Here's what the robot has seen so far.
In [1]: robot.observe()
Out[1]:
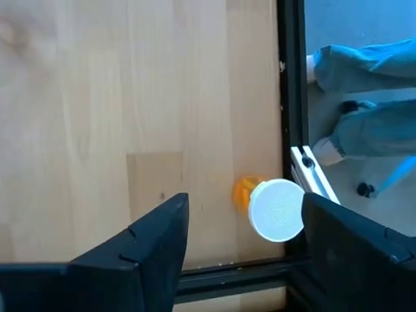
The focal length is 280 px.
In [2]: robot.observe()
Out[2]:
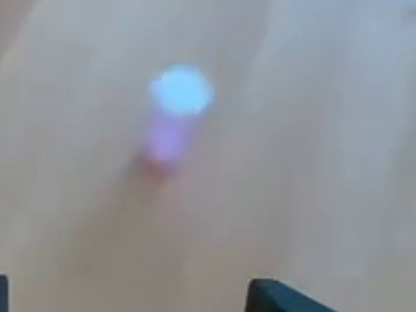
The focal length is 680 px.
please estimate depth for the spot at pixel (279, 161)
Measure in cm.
40.1
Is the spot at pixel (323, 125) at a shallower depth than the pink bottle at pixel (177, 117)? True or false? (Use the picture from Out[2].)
false
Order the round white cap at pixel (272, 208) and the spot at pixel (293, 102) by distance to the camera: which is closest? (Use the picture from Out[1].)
round white cap at pixel (272, 208)
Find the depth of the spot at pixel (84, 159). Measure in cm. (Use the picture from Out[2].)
37.4
